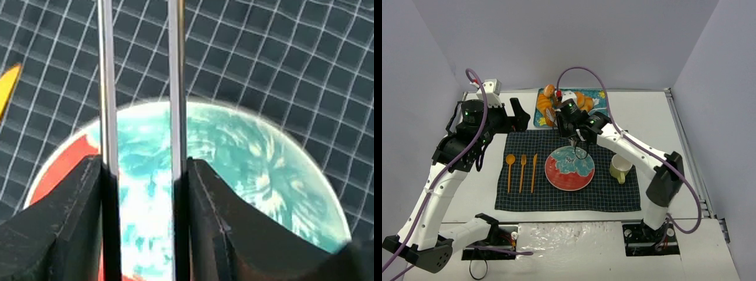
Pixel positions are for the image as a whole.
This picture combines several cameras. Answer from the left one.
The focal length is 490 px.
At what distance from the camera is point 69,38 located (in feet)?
1.07

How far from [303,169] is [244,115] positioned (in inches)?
1.98

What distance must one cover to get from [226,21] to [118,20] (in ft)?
0.24

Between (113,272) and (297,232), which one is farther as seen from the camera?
(297,232)

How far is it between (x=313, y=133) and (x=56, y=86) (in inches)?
6.89

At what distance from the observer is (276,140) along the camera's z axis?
311mm

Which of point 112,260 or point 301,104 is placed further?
point 301,104

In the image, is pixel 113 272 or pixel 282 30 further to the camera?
pixel 282 30

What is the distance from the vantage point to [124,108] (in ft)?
1.08

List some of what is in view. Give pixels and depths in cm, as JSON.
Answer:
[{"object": "plate", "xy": [297, 176], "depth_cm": 31.7}]

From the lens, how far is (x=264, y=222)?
0.09 metres

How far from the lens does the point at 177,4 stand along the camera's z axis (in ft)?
0.47

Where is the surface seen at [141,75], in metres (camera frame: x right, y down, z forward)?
(-0.031, -0.044, 0.329)

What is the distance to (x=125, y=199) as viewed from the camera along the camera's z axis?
0.33m

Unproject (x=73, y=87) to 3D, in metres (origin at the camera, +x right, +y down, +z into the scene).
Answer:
(-0.078, -0.037, 0.332)

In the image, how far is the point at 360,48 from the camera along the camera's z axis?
1.059ft

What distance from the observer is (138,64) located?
0.33 m

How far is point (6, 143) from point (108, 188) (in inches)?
9.56
